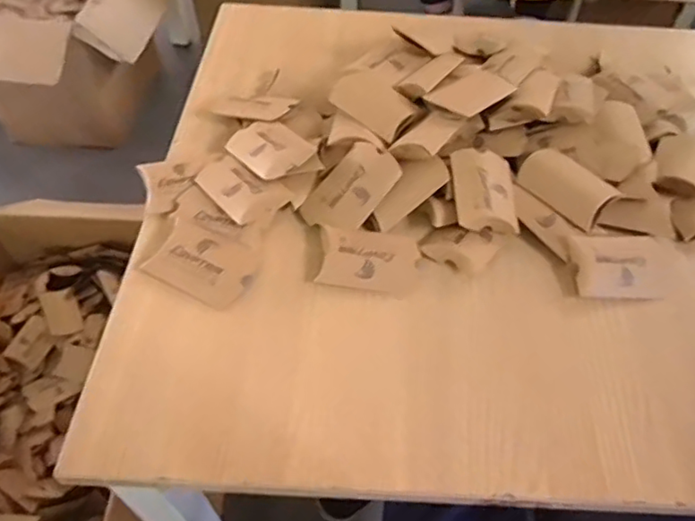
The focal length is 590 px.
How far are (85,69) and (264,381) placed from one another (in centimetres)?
126.4

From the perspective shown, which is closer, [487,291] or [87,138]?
[487,291]

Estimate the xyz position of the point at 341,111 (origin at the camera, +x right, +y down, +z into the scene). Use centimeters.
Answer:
(-0.5, -14.6, 57.4)

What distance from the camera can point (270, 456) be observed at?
0.404 m

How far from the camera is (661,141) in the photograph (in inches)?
23.60

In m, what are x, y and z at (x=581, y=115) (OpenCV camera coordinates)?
(0.227, -0.141, 0.559)

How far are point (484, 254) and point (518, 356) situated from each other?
96 mm

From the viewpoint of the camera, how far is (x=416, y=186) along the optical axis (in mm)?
529

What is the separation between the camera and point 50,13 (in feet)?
5.042

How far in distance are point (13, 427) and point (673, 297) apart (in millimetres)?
960

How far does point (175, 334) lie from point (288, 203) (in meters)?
0.159

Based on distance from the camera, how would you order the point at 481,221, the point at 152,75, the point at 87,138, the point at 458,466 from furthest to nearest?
the point at 152,75 → the point at 87,138 → the point at 481,221 → the point at 458,466

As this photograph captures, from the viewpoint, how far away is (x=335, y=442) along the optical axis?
0.409 m

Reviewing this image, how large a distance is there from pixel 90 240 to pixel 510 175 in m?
0.864

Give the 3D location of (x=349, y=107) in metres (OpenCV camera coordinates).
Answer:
(0.002, -0.149, 0.572)

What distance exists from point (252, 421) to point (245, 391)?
2.3 cm

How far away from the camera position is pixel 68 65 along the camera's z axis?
4.552 feet

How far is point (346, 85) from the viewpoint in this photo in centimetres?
58.3

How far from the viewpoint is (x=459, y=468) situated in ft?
1.324

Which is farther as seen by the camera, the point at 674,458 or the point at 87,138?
the point at 87,138

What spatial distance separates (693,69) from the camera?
0.667m

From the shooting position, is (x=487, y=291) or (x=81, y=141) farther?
(x=81, y=141)

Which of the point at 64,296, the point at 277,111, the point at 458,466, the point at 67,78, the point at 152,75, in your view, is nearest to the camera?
the point at 458,466
